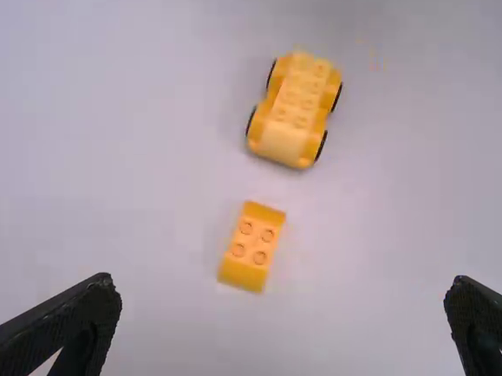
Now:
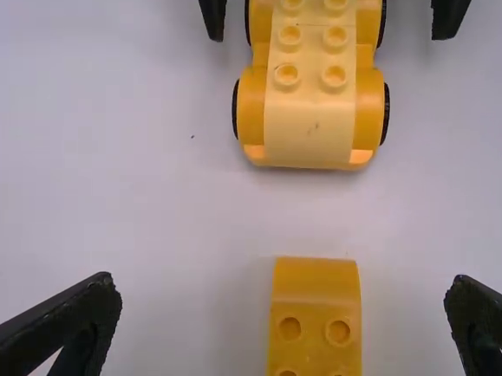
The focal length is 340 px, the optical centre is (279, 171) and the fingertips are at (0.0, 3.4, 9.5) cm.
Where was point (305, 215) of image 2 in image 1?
[269, 185]
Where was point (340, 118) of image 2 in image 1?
[298, 140]
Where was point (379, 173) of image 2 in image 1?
[312, 175]
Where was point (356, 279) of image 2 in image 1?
[284, 219]
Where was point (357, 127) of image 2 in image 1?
[305, 147]
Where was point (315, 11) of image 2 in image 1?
[303, 88]
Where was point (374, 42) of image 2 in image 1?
[328, 109]
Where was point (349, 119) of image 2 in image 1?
[302, 142]
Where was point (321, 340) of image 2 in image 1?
[259, 236]
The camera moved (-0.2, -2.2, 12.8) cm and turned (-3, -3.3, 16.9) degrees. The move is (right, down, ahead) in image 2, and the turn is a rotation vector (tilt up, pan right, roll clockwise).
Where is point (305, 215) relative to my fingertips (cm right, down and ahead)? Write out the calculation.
In image 1: (269, 185)
Lens distortion: small
With the camera's turn undone = (269, 185) rotated by (3, 3.3, -16.9) degrees = (290, 167)
Disparity in y = 167 - 215 = -48 px
Pixels from centre = 167 - 171 = -4 px
Depth = (focal length · move down - pixels from centre · move ahead) / disparity = (340 · (-2.2) - (-4) · 12.8) / (-48) = (-748 - (-51.2)) / (-48) = -696.8 / (-48) = 14.5 cm
Right of the camera = (x - centre x) · depth / focal length = (305 - 279) · 14.5 / 340 = 1.1 cm
Down from the camera = (y - centre y) · depth / focal length = (215 - 171) · 14.5 / 340 = 1.9 cm
From the fingertips = (right, down, depth) - fingertips = (1.1, 1.9, 14.5) - (0.0, 3.4, 9.5) = (1.1, -1.5, 5.0) cm
Between the fingers? no
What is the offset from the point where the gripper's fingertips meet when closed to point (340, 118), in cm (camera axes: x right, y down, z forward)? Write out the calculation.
In image 1: (298, 140)
Lens distortion: small
With the camera's turn undone = (298, 140) rotated by (3, 3.3, -16.9) degrees = (305, 115)
Disparity in x = 305 - 340 = -35 px
Pixels from centre = 305 - 279 = 26 px
Depth = (focal length · move right - pixels from centre · move ahead) / disparity = (340 · (-0.2) - 26 · 12.8) / (-35) = (-68 - 332.8) / (-35) = -400.8 / (-35) = 11.5 cm
Right of the camera = (x - centre x) · depth / focal length = (340 - 279) · 11.5 / 340 = 2.1 cm
Down from the camera = (y - centre y) · depth / focal length = (118 - 171) · 11.5 / 340 = -1.8 cm
From the fingertips = (right, down, depth) - fingertips = (2.1, -1.8, 11.5) - (0.0, 3.4, 9.5) = (2.1, -5.2, 2.0) cm
Between the fingers? no
